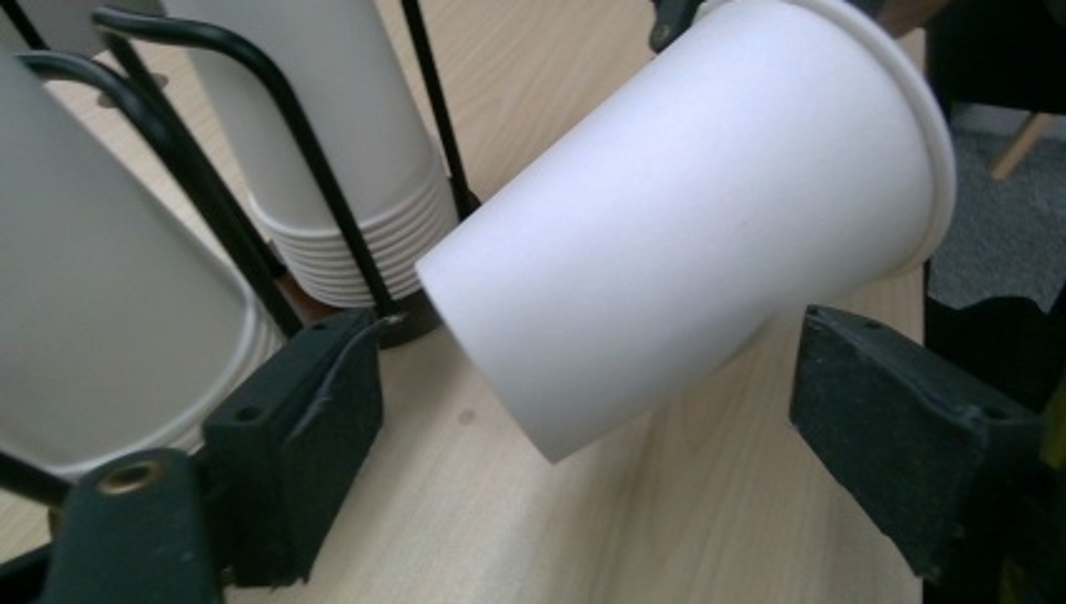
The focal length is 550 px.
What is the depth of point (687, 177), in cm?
10.7
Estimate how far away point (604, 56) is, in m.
0.369
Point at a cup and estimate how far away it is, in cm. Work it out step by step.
Pixel: (702, 215)
Edge pixels: (450, 331), (921, 74)
Apparent size = sqrt((921 - 450)**2 + (331 - 74)**2) = 537 px
Physical size ~ 10.3 cm
Distance = focal length * physical size / apparent size = 550 * 10.3 / 537 = 10.5 cm
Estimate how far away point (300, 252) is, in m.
0.206
